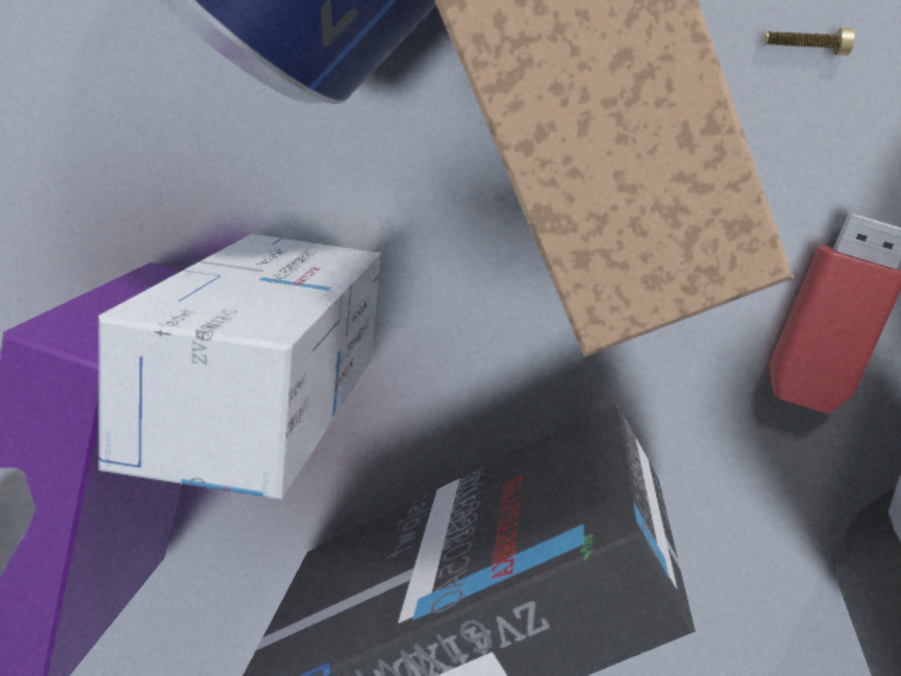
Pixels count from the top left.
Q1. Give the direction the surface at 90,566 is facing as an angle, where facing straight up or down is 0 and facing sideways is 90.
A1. 90°

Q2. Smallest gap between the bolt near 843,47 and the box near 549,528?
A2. 8.9 cm

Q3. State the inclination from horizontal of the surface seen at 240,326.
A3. 90°

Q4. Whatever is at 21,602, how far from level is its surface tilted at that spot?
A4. 0°

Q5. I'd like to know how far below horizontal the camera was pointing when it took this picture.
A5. 72°

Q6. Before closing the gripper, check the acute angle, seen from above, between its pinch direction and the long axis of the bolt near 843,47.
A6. 2°

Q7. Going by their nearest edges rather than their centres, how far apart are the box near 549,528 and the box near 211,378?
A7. 3.8 cm

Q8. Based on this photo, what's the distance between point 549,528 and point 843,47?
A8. 11.9 cm

